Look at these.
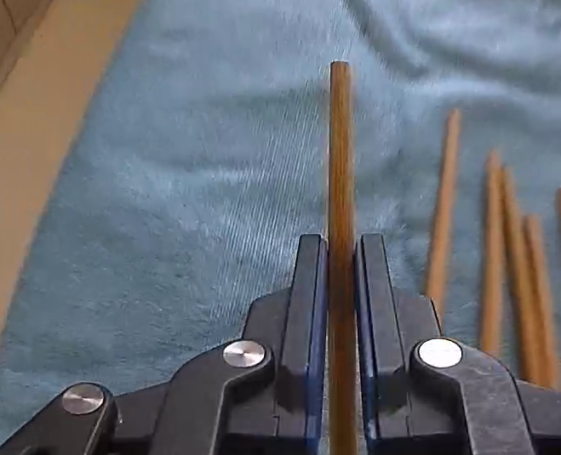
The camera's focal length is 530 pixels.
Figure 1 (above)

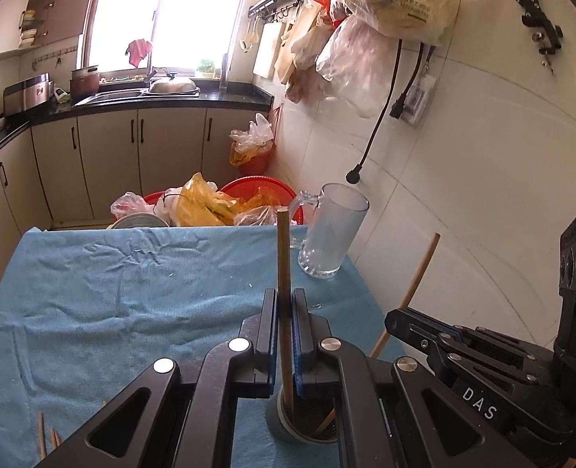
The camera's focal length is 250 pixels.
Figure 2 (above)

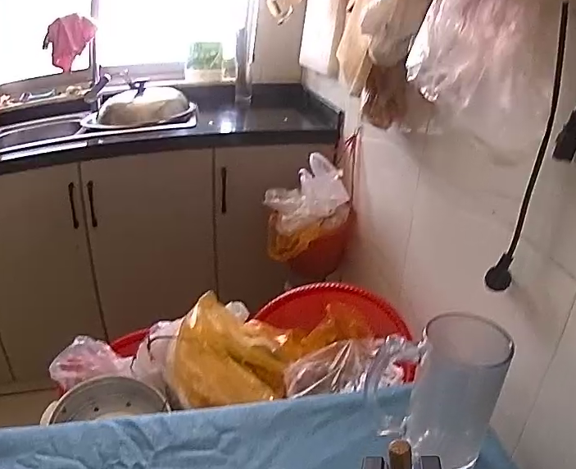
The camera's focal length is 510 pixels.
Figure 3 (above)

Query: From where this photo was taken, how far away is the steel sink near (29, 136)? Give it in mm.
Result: 1412 mm
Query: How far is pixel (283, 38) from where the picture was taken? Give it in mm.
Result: 1703 mm
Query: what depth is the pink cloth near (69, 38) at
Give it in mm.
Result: 1431 mm
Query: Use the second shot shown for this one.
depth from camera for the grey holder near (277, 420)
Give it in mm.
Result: 183 mm
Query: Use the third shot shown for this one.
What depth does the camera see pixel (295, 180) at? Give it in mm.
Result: 1405 mm
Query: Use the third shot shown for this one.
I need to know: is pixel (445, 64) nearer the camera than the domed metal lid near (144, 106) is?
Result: Yes
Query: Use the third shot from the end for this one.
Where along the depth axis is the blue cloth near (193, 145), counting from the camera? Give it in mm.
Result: 223 mm
